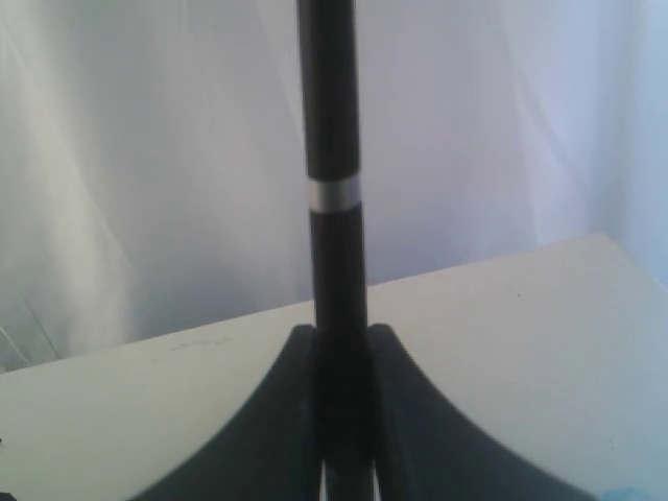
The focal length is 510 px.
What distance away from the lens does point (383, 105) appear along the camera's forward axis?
57.2 cm

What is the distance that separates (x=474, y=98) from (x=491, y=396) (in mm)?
320

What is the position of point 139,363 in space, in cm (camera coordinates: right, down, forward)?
(-21.4, 15.0, 57.2)

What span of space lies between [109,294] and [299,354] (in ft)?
2.080

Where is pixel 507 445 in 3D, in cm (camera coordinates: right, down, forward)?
(13.1, 16.3, 39.0)

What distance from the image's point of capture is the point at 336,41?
83 mm

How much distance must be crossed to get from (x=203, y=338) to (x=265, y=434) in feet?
1.749

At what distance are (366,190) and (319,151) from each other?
53.7 cm

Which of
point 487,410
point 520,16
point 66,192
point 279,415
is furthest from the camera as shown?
point 66,192

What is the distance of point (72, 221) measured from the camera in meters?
0.619

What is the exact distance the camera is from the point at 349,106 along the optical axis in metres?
0.086

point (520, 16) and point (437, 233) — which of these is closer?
point (520, 16)

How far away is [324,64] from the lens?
8.4 centimetres

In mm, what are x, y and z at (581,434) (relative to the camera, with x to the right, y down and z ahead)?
(184, 153, 384)

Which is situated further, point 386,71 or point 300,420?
point 386,71

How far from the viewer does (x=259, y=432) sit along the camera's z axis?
7.6 cm

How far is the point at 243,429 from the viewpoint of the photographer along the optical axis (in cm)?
7.7

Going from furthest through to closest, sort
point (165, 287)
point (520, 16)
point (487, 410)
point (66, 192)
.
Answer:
1. point (165, 287)
2. point (66, 192)
3. point (520, 16)
4. point (487, 410)

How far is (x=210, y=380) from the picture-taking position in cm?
52.2

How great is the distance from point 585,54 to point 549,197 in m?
0.171

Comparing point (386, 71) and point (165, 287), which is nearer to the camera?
point (386, 71)

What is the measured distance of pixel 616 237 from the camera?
0.671 metres

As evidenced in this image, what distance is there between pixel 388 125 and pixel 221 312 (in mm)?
332
